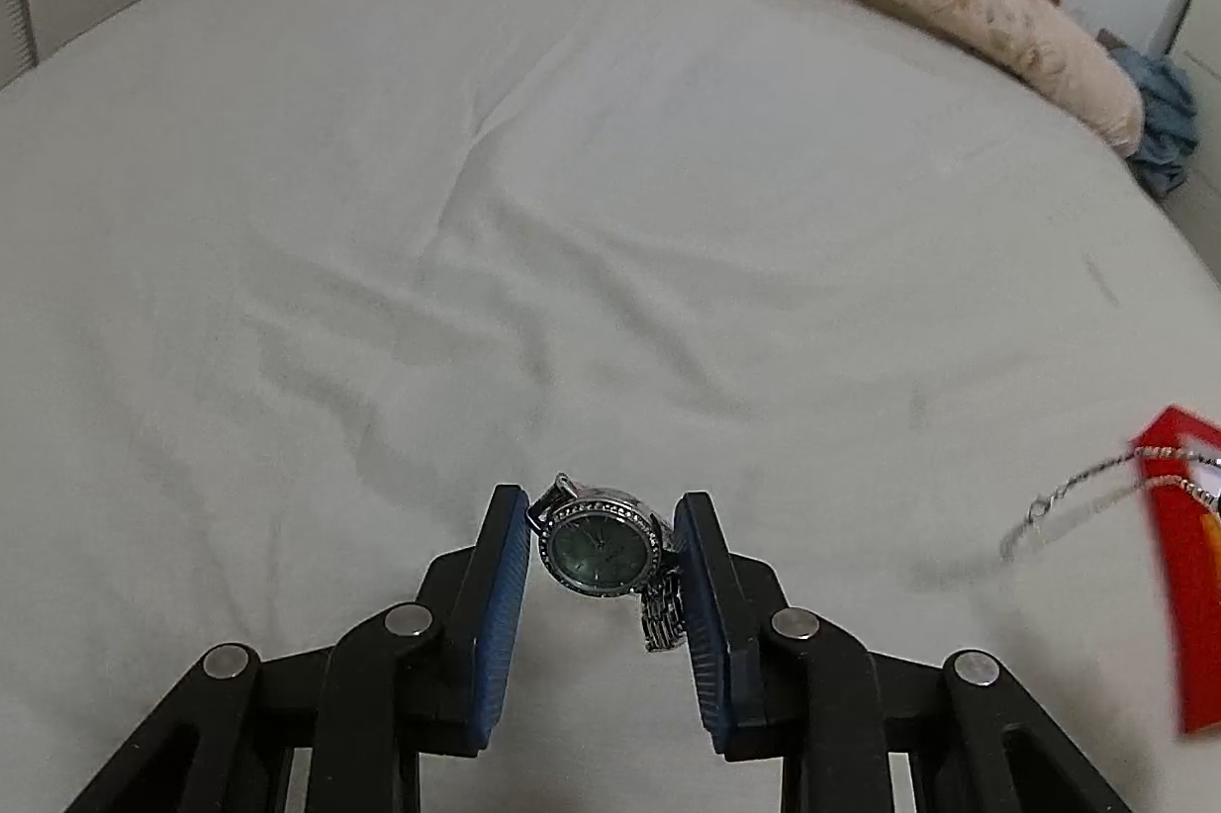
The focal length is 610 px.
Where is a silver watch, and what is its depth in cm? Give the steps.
Position in the image: (601, 539)
Endpoints: (589, 595), (653, 510)
Apparent size = √((653 - 589)² + (595 - 510)²) = 106 px
Actual size ≈ 2.3 cm
Depth = focal length × actual size / apparent size = 610 × 2.3 / 106 = 13.2 cm
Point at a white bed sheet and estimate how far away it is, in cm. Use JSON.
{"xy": [403, 213], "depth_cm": 30.2}
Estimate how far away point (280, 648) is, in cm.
15.6
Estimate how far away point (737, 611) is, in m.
0.08
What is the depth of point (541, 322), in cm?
26.8
